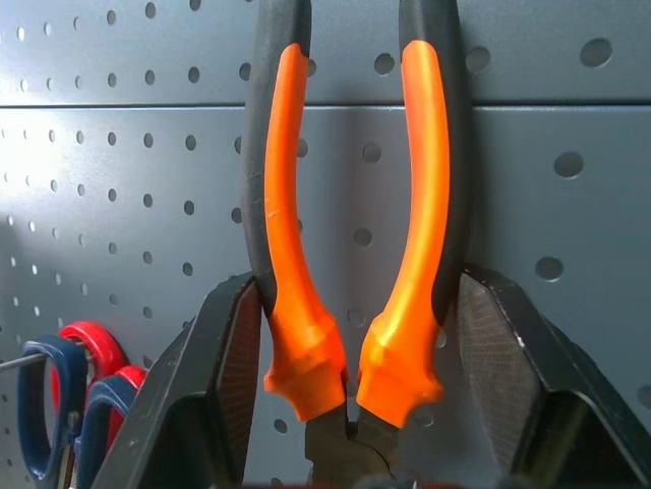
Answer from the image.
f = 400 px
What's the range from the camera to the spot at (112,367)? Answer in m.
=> 0.183 m
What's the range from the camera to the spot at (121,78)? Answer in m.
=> 0.164 m
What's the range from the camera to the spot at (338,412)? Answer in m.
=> 0.087 m
